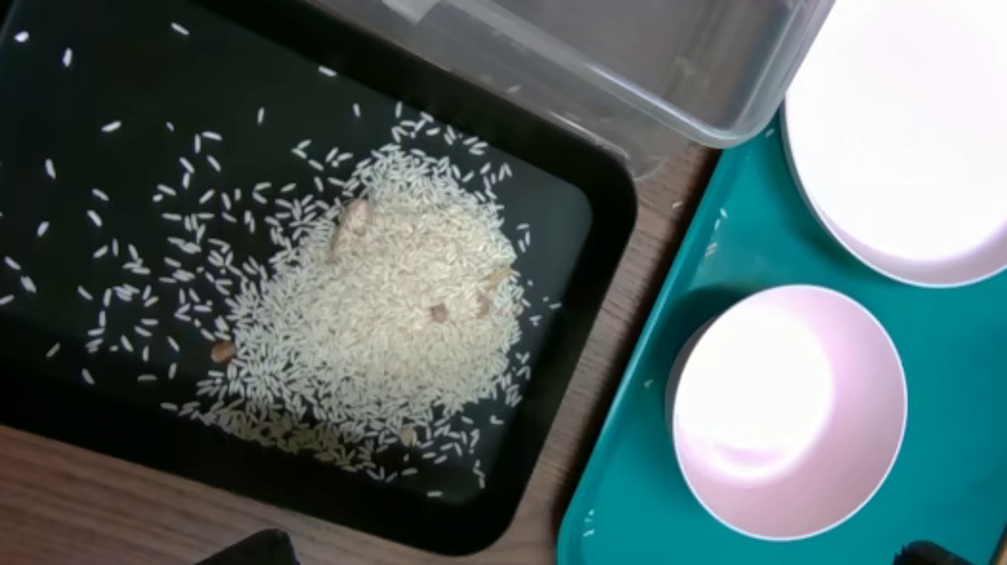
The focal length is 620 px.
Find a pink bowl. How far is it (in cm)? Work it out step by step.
Pixel: (790, 378)
Opposite edges: (677, 450), (902, 375)
Size in the image = sqrt((902 - 677)^2 + (450 - 375)^2) = 237 px
True size: about 11.5 cm
Distance = focal length * true size / size in the image = 620 * 11.5 / 237 = 30.1 cm
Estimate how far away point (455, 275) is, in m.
0.291
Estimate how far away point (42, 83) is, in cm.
24.6
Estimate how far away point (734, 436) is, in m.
0.319
